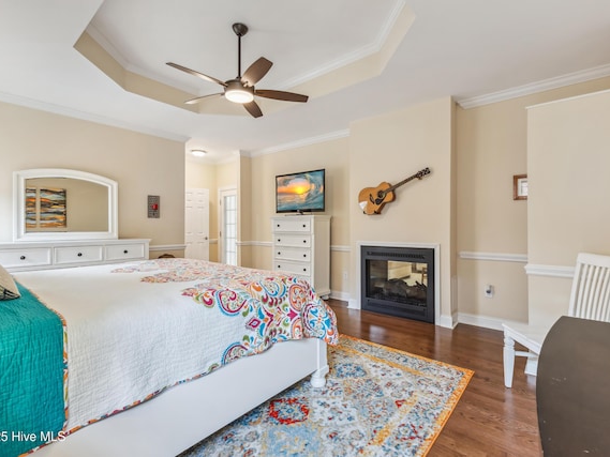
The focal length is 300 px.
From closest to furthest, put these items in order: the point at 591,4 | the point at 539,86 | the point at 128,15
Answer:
the point at 591,4, the point at 128,15, the point at 539,86

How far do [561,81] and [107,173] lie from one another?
5260 mm

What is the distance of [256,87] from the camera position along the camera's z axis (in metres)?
3.56

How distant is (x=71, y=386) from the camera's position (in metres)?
1.07

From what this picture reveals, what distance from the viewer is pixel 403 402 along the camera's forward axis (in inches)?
74.5

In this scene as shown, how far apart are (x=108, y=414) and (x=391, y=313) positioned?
3154 millimetres

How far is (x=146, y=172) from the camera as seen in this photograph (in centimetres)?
441

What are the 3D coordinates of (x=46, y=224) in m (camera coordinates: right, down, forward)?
(-2.98, -0.05, 3.55)

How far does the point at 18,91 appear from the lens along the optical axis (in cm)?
321

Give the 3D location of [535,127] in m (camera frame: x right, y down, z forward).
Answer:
(1.80, -0.78, 2.30)

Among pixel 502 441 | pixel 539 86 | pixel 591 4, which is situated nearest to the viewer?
pixel 502 441

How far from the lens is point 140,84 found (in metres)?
3.35

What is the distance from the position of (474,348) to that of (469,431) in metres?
1.25

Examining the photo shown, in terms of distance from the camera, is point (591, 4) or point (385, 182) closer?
point (591, 4)

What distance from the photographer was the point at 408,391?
2.02 m

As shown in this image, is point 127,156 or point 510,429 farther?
point 127,156

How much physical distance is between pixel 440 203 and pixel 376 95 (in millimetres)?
1391

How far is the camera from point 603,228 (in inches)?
81.0

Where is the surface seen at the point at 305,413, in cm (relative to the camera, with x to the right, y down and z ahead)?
(0, 111, 180)

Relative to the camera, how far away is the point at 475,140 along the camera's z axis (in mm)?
3352

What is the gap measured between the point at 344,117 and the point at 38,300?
3574mm

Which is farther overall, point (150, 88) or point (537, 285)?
point (150, 88)

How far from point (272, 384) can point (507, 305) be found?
8.90 ft
